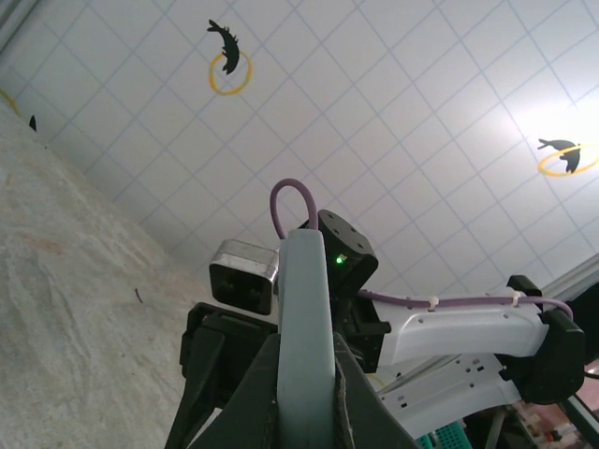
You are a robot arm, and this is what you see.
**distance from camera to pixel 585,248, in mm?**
747 mm, roughly.

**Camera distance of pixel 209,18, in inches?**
It's about 23 in away.

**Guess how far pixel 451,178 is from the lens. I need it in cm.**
Somewhere near 69 cm.

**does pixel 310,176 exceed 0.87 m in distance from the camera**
No.

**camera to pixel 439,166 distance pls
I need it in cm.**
68 cm or so.

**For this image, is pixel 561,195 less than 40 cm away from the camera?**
No.

